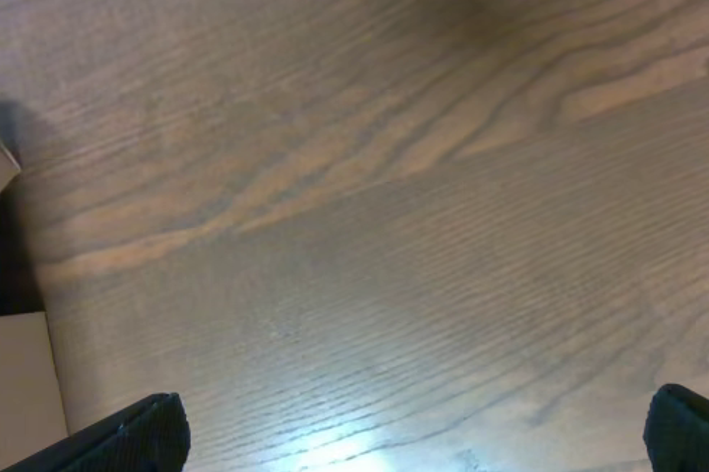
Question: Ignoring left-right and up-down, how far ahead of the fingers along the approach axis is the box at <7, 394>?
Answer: roughly 143 mm

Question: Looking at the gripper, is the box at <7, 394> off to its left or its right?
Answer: left

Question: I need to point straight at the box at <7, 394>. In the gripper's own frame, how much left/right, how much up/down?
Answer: 242 mm to the left, 119 mm down

